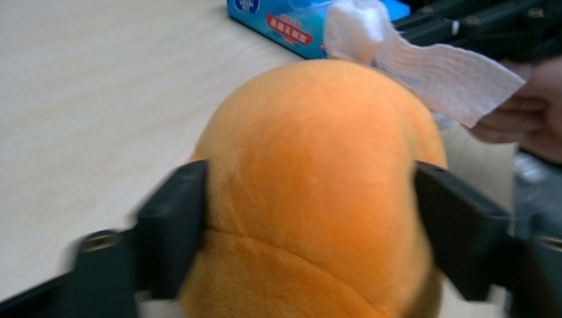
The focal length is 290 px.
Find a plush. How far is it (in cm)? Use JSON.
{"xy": [317, 137], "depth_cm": 8.2}
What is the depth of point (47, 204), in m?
0.160
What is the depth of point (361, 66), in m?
0.099
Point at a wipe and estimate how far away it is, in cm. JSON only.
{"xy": [461, 82], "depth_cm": 10.5}
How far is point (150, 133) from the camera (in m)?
0.211
